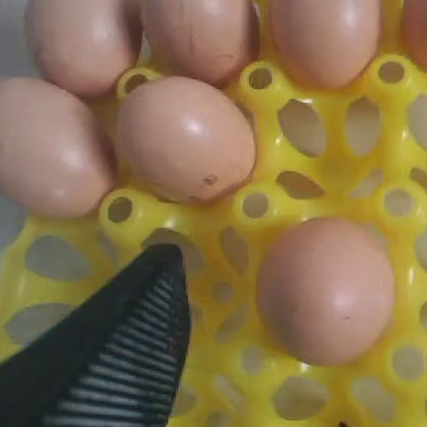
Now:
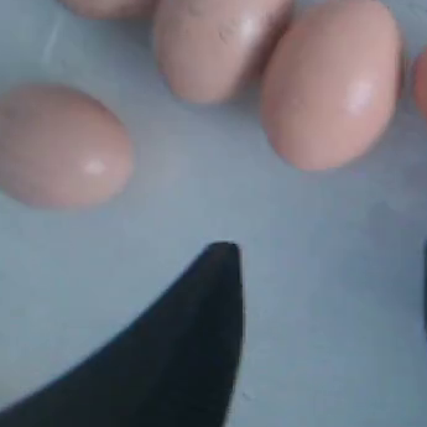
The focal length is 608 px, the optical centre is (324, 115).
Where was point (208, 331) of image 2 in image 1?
on the gripper
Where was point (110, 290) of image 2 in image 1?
out of view
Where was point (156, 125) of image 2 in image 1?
out of view
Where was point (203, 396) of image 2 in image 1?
on the gripper
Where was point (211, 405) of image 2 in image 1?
on the gripper
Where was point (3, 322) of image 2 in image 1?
out of view
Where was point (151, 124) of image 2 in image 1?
out of view
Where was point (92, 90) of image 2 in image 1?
out of view
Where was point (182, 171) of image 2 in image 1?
out of view
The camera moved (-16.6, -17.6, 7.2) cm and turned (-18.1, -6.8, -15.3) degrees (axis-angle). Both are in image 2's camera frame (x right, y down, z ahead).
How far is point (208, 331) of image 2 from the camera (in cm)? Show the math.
Same point in image 1: it moves with the camera, so can't triangulate
Depth ≈ 9.3 cm
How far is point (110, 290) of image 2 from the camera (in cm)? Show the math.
Same point in image 1: out of view, so can't triangulate
Depth ≈ 24.1 cm
